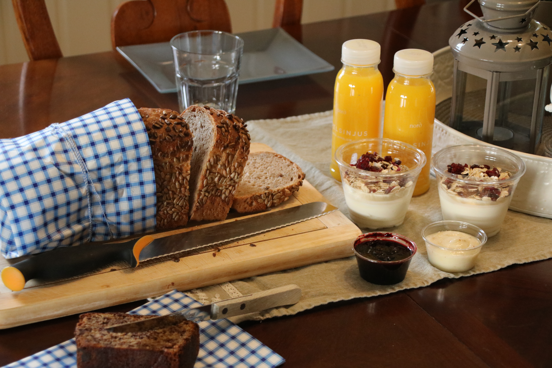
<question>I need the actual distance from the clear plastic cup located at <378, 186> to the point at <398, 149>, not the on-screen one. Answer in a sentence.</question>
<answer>A straight line from the clear plastic cup located at <378, 186> to the point at <398, 149> would be 7.2 cm long.</answer>
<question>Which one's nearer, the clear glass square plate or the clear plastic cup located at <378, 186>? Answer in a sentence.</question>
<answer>When the clear glass square plate and the clear plastic cup located at <378, 186> are compared by distance to the camera, the closer is the clear plastic cup.</answer>
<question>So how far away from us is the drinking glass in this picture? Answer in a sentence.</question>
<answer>The image puts the drinking glass at a depth of 104.8 cm.</answer>
